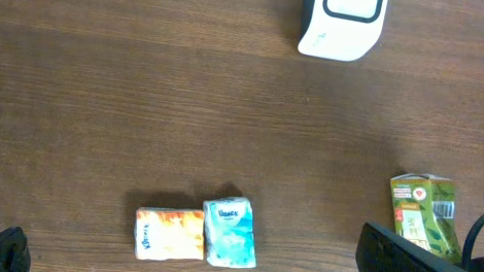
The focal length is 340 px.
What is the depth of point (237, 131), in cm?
42.7
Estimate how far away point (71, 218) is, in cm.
38.4
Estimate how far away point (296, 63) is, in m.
0.457
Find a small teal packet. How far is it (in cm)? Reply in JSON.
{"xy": [228, 212], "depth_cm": 37.1}
